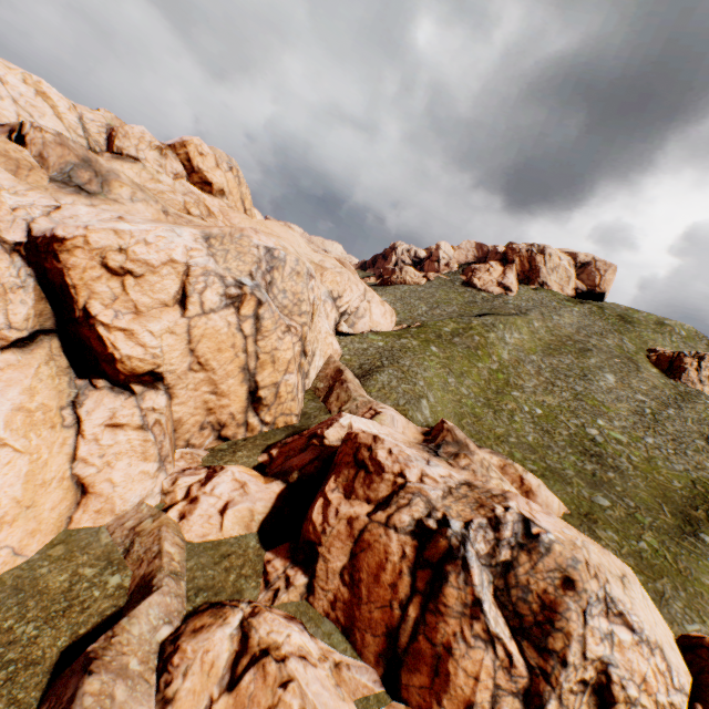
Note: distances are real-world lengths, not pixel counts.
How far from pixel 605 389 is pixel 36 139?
218 feet

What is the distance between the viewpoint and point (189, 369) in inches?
892

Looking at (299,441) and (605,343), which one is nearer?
(299,441)

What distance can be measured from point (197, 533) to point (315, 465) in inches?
290

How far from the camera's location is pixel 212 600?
1552 cm

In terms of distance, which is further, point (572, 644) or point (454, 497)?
point (454, 497)

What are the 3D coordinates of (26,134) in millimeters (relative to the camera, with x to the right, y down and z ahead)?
(-23569, -15779, 25438)

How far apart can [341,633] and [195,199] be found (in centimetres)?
3716

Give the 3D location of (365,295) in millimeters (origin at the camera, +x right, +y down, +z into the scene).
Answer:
(1490, -8391, 50188)

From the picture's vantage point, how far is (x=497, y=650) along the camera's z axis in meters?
13.1

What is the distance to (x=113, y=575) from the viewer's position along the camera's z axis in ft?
51.5

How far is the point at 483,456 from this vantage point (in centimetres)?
2844

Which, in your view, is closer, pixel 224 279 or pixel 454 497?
pixel 454 497

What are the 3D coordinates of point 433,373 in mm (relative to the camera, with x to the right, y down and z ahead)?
(9329, 2283, 41750)

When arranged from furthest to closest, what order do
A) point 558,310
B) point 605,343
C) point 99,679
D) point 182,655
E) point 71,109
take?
1. point 558,310
2. point 605,343
3. point 71,109
4. point 182,655
5. point 99,679

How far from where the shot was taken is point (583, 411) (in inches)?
1725

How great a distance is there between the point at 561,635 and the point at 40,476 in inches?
929

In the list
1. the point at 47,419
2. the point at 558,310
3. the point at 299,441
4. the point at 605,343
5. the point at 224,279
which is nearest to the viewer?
the point at 47,419

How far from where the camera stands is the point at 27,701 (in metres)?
11.2

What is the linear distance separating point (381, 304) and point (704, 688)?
46.2 m

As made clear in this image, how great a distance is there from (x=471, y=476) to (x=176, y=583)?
60.0ft

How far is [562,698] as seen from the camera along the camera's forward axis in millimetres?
12477

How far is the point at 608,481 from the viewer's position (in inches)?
1256
